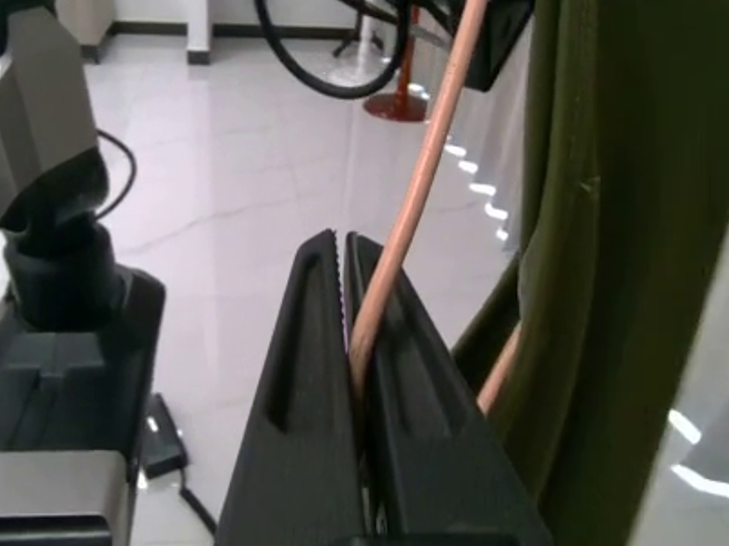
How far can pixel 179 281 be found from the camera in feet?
6.014

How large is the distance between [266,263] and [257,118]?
1318 mm

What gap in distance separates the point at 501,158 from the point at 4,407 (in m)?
2.161

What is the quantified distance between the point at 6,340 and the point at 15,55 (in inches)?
9.19

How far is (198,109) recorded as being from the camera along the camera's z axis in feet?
10.012

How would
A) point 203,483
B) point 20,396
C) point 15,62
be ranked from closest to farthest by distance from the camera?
point 15,62
point 20,396
point 203,483

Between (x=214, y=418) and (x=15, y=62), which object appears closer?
(x=15, y=62)

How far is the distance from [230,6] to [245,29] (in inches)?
7.38

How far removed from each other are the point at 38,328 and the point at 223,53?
3869 millimetres

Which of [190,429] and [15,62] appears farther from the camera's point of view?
[190,429]

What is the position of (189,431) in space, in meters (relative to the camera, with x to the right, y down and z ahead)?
(-0.422, 0.383, 1.374)

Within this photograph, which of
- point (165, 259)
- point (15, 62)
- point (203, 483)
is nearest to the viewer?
point (15, 62)

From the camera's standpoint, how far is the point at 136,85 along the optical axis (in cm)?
327.7

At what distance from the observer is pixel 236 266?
1.939 metres

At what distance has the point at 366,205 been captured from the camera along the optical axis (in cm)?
236.1

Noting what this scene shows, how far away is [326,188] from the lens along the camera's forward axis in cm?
244.5

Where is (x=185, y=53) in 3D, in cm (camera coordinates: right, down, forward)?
(-121.6, -150.1, 386.1)

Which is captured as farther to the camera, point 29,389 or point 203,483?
point 203,483

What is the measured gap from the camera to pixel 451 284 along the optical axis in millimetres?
2004

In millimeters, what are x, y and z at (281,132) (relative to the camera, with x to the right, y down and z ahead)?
(-414, -698, 2887)

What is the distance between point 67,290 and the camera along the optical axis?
0.441 m

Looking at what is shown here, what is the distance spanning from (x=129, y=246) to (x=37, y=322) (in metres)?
1.616

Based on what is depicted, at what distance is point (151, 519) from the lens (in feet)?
3.826
